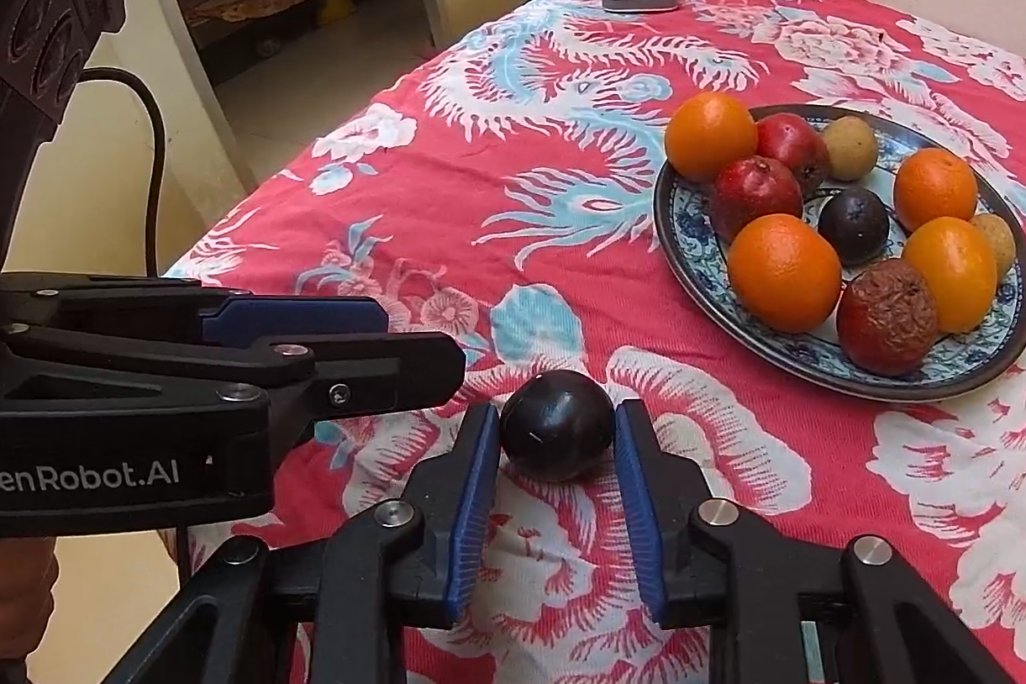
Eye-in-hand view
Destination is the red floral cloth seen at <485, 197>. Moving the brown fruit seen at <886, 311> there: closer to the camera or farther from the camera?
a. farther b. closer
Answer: a
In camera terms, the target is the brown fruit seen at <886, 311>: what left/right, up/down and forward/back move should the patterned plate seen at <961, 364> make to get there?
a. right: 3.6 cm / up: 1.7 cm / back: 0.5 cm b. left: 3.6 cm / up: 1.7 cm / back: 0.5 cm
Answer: b
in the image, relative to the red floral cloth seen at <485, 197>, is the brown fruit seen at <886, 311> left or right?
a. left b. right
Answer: b
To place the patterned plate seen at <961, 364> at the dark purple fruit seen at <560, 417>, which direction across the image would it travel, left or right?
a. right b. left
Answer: b
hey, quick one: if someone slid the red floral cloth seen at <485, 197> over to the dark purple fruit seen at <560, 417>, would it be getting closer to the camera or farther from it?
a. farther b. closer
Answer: b
